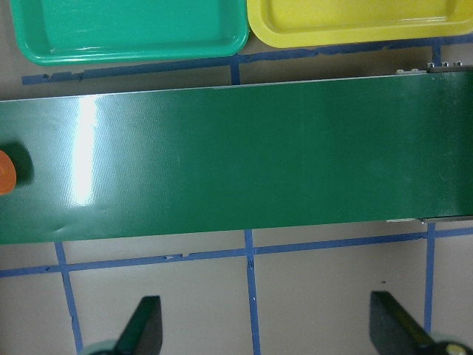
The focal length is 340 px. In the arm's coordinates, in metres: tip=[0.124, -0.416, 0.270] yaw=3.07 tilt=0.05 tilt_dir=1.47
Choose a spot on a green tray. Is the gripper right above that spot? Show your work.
Green tray: pixel (64, 31)
Spot straight below the gripper: (250, 205)
Error right in the picture ~ -0.206 m
Error up in the picture ~ 0.193 m
Picture right, in the arm's axes = (cos(yaw), sin(yaw)) = (cos(3.07), sin(3.07)) = (-0.997, 0.072)
Picture up, in the arm's axes = (-sin(yaw), cos(yaw)) = (-0.072, -0.997)
Move = error right * picture right + error up * picture up = -0.206 * (-0.997, 0.072) + 0.193 * (-0.072, -0.997) = (0.191, -0.207) m
New position = tip + move = (0.124, -0.416) + (0.191, -0.207) = (0.315, -0.623) m
Distance to move = sqrt(0.191**2 + (-0.207)**2) = 0.282 m
Lined up (within 0.02 m)? 0.282 >= 0.02, so no
